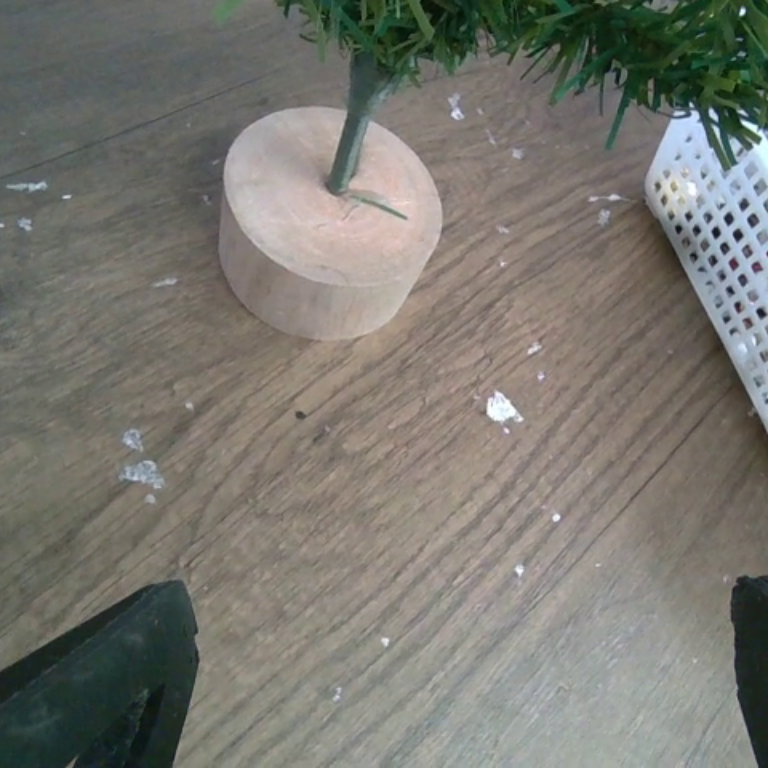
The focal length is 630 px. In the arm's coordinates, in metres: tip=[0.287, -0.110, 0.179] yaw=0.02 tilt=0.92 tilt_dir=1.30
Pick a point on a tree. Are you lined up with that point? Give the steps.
Tree: pixel (741, 64)
Going straight down, the gripper lands at: (309, 656)
Error right in the image: about 0.046 m
Error up in the image: about 0.098 m
Image right, in the arm's axes = (cos(yaw), sin(yaw)) = (cos(0.02), sin(0.02)) = (1.000, 0.020)
Image up, in the arm's axes = (-sin(yaw), cos(yaw)) = (-0.020, 1.000)
Move = error right * image right + error up * image up = 0.046 * (1.000, 0.020) + 0.098 * (-0.020, 1.000) = (0.044, 0.099) m
Target = tip + move = (0.287, -0.110) + (0.044, 0.099) = (0.331, -0.011) m
Length of the move = sqrt(0.044^2 + 0.099^2) = 0.108 m
Lined up (within 0.02 m)? 0.108 >= 0.02, so no
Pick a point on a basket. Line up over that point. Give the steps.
Basket: pixel (765, 255)
Going straight down, the gripper lands at: (309, 656)
Error right in the image: about 0.203 m
Error up in the image: about 0.185 m
Image right, in the arm's axes = (cos(yaw), sin(yaw)) = (cos(0.02), sin(0.02)) = (1.000, 0.020)
Image up, in the arm's axes = (-sin(yaw), cos(yaw)) = (-0.020, 1.000)
Move = error right * image right + error up * image up = 0.203 * (1.000, 0.020) + 0.185 * (-0.020, 1.000) = (0.199, 0.189) m
Target = tip + move = (0.287, -0.110) + (0.199, 0.189) = (0.486, 0.079) m
Length of the move = sqrt(0.199^2 + 0.189^2) = 0.274 m
Lined up before moving (within 0.02 m)? 0.274 >= 0.02, so no
